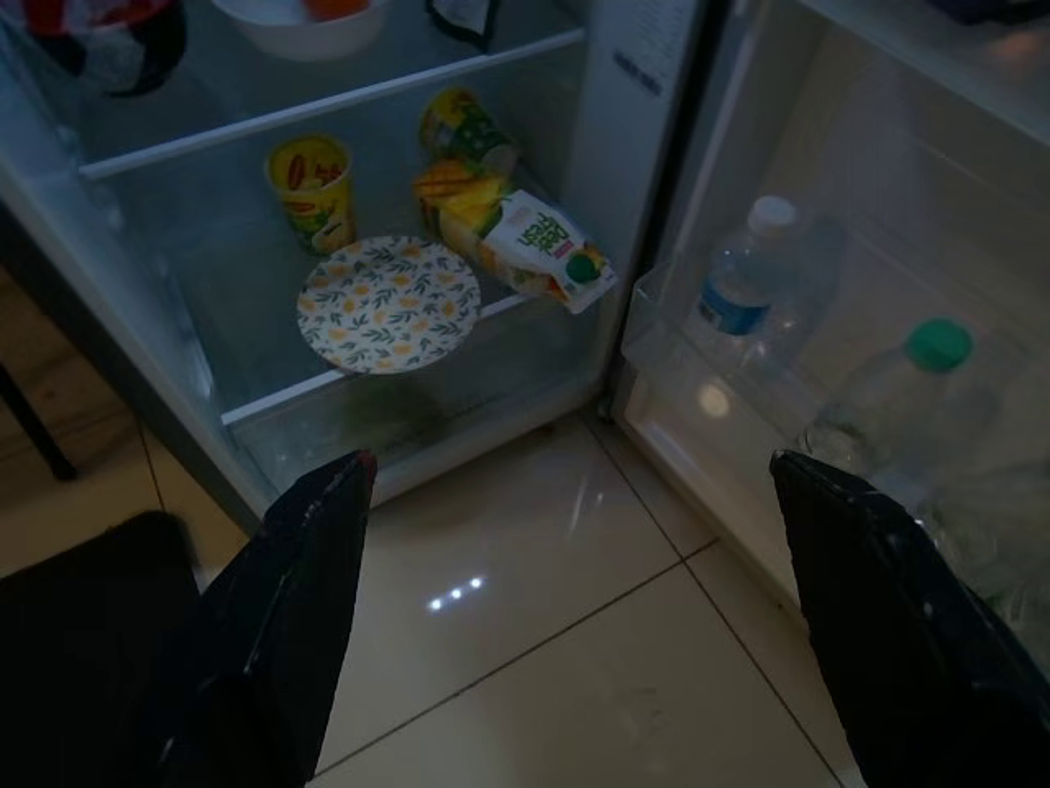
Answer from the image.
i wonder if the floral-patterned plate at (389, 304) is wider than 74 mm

Yes

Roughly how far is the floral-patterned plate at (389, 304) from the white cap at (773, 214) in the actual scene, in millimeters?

Approx. 303 mm

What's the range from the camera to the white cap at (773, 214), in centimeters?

Approx. 41.4 cm

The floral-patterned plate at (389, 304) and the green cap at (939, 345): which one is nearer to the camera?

The green cap

